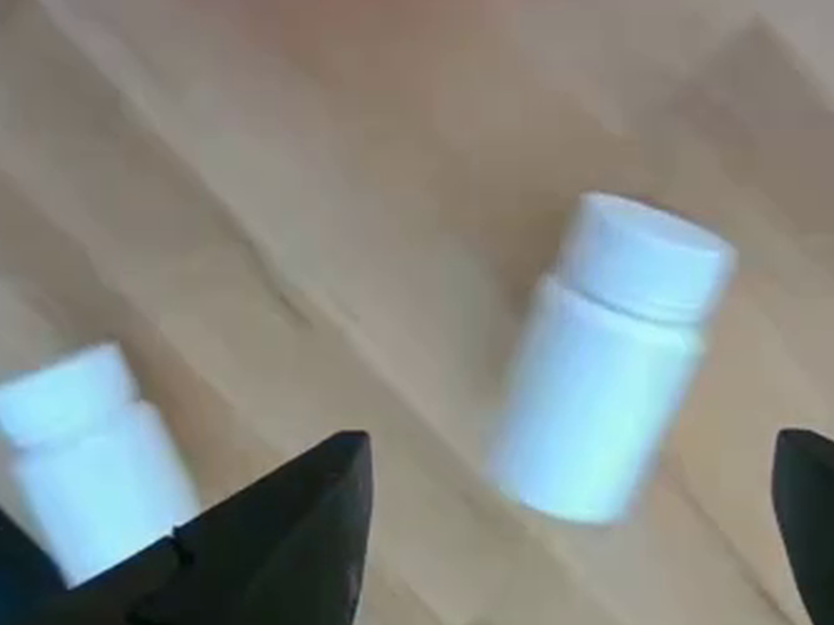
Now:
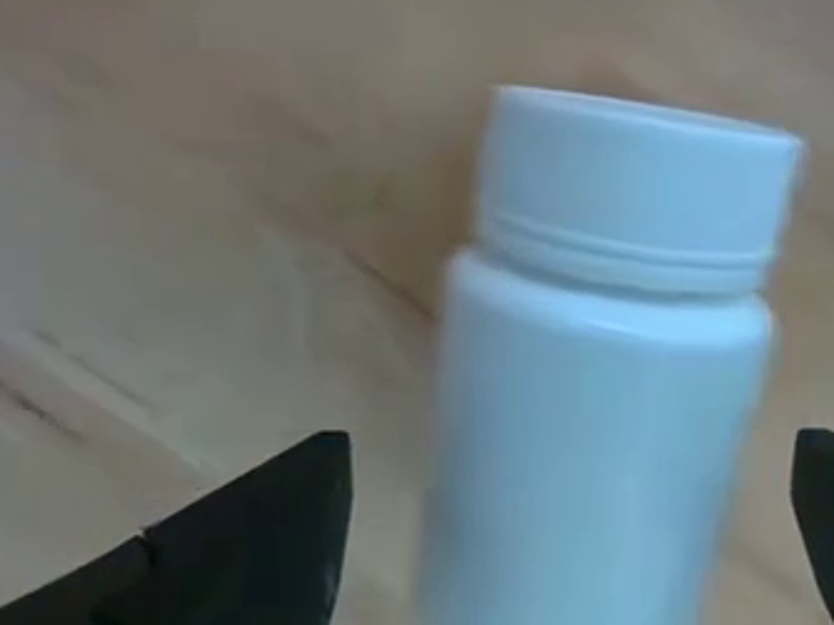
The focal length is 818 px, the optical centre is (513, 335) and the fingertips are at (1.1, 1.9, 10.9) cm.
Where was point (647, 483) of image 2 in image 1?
[621, 410]
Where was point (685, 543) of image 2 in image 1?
[635, 447]
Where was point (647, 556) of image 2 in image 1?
[615, 448]
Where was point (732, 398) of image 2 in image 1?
[671, 377]
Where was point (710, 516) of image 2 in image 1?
[651, 438]
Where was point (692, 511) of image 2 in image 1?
[641, 431]
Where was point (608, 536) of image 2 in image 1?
[597, 433]
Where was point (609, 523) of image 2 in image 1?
[598, 426]
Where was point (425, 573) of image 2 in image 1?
[498, 438]
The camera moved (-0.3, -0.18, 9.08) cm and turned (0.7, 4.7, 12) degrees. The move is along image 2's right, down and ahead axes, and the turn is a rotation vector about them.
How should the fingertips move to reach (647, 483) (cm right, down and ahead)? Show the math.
Match in image 1: (621, 410)
Lens distortion: small
Without the rotation = (621, 410) rotated by (-0.7, -4.7, -12) degrees = (568, 402)
Parallax in y = 402 - 483 = -81 px
Pixels from centre = 402 - 335 = 67 px
Depth = (focal length * move down - pixels from centre * move ahead) / parallax = (818 * (-0.18) - 67 * 9.08) / (-81) = (-147.24 - 608.36) / (-81) = -755.6 / (-81) = 9.3 cm
Right of the camera = (x - centre x) * depth / focal length = (647 - 513) * 9.3 / 818 = 1.5 cm
Down from the camera = (y - centre y) * depth / focal length = (483 - 335) * 9.3 / 818 = 1.7 cm
From the fingertips = (right, down, depth) - fingertips = (1.5, 1.7, 9.3) - (1.1, 1.9, 10.9) = (0.4, -0.2, -1.6) cm
Between the fingers? yes
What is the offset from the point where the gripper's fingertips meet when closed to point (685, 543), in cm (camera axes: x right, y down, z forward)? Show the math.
Match in image 1: (635, 447)
Lens distortion: small
Without the rotation = (635, 447) rotated by (-0.7, -4.7, -12) degrees = (589, 435)
Parallax in y = 435 - 543 = -108 px
Pixels from centre = 435 - 335 = 100 px
Depth = (focal length * move down - pixels from centre * move ahead) / parallax = (818 * (-0.18) - 100 * 9.08) / (-108) = (-147.24 - 908) / (-108) = -1055.24 / (-108) = 9.8 cm
Right of the camera = (x - centre x) * depth / focal length = (685 - 513) * 9.8 / 818 = 2.1 cm
Down from the camera = (y - centre y) * depth / focal length = (543 - 335) * 9.8 / 818 = 2.5 cm
From the fingertips = (right, down, depth) - fingertips = (2.1, 2.5, 9.8) - (1.1, 1.9, 10.9) = (1.0, 0.6, -1.1) cm
Between the fingers? yes
